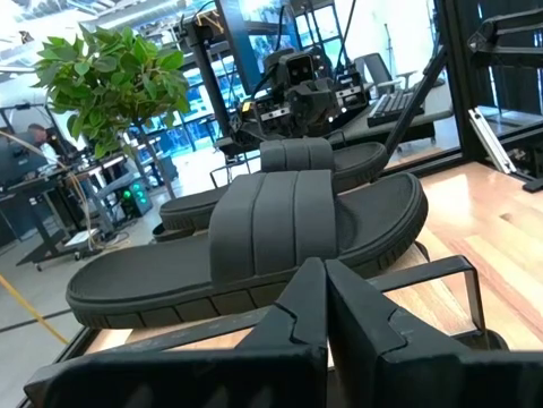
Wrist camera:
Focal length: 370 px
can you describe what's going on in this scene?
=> a pair of slip-on footwear sits on a wooden surface, with black gripper jaws in front. behind it is a bright workspace with a leafy green plant, a keyboard, an office chair and lots of equipment and cables.
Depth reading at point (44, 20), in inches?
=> 170.2 inches
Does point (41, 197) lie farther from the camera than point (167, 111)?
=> Yes
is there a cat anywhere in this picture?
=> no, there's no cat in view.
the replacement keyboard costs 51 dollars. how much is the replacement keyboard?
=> it costs 51 dollars.
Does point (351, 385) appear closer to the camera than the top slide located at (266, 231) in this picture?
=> Yes
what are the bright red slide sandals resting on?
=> they're dark grey or black, on a wooden surface
